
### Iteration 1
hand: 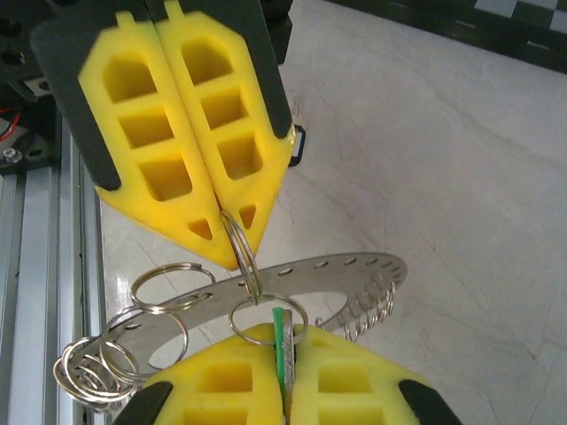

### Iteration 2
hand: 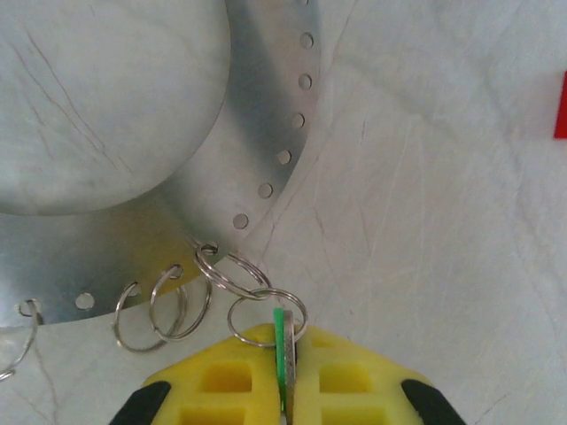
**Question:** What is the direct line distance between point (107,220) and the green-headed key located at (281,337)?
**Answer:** 5.5cm

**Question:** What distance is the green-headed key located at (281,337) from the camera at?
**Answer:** 7.2cm

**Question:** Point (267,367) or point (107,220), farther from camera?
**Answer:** point (107,220)

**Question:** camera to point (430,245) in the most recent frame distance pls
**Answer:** 14.5cm

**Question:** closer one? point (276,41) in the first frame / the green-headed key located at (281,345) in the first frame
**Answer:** the green-headed key located at (281,345) in the first frame

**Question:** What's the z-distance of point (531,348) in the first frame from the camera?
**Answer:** 24.1cm

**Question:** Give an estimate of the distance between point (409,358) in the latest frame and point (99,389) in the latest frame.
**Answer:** 12.2cm

